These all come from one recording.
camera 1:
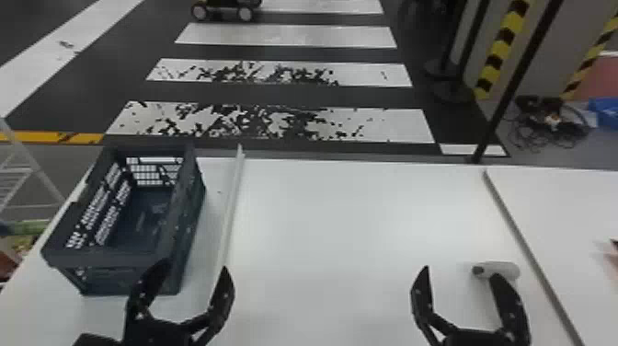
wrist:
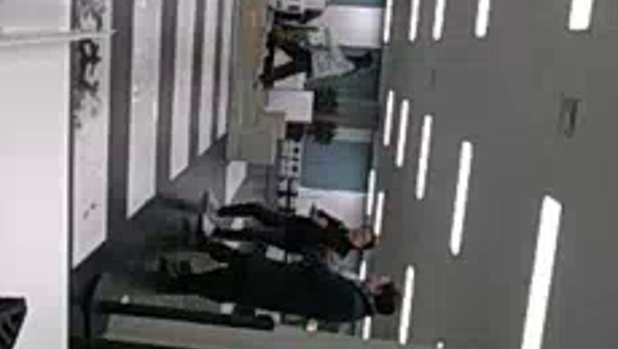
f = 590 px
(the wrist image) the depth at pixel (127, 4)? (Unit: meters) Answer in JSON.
{"result_m": 2.87}
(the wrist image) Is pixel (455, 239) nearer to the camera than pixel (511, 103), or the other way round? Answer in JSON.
{"result": "pixel (511, 103)"}
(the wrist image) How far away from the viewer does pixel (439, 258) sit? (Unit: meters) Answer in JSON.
{"result_m": 7.49}
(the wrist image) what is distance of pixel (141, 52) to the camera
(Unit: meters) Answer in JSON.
{"result_m": 3.15}
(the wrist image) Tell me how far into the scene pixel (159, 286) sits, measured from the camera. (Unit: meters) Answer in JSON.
{"result_m": 4.12}
